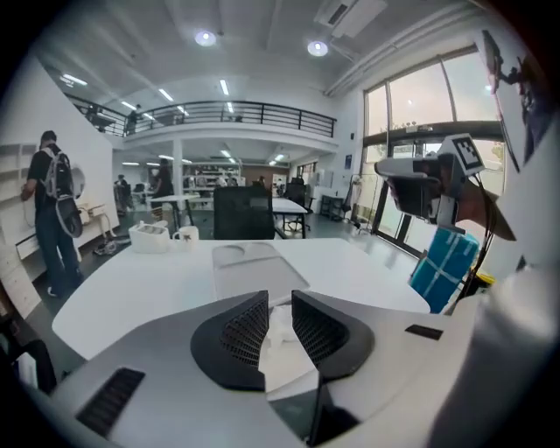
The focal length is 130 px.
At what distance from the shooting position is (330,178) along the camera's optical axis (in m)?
4.58

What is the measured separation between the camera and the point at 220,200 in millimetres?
949

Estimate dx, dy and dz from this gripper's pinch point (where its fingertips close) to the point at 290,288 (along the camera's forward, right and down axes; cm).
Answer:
(15.7, 1.7, 8.3)

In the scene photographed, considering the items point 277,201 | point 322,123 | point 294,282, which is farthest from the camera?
point 322,123

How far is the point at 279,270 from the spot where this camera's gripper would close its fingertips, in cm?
21.6

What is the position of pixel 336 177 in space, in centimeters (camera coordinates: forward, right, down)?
(425.9, 199.8, -167.9)

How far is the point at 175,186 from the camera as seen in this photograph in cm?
346.1

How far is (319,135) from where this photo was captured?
3.77 metres

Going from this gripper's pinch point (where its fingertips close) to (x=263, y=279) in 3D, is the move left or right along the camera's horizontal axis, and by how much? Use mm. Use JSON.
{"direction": "left", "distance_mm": 43}

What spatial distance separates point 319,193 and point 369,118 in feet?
9.96

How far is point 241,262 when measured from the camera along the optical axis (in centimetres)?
32.3

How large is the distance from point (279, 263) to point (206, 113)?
5269 millimetres

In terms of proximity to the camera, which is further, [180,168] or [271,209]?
[180,168]

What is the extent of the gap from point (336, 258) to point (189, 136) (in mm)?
4916

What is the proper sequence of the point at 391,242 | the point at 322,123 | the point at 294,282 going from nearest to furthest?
the point at 294,282 → the point at 391,242 → the point at 322,123

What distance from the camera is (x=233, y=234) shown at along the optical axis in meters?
0.97

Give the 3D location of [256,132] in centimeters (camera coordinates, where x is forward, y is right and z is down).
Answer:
(352.5, -68.7, -283.5)

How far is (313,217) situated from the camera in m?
4.30

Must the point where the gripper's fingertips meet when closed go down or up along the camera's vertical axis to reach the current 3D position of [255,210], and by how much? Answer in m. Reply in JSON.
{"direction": "up", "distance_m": 0.171}

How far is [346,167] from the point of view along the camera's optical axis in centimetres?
374.3

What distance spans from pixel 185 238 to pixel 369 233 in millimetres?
3771

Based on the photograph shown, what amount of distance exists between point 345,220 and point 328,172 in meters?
1.89

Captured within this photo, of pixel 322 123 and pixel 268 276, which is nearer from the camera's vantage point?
pixel 268 276

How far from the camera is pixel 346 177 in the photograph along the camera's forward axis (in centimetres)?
373.7

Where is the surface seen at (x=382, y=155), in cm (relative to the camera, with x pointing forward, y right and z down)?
(274.8, 276.3, -186.7)

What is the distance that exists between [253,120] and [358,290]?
496.0 centimetres

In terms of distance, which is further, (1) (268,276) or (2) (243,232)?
(2) (243,232)
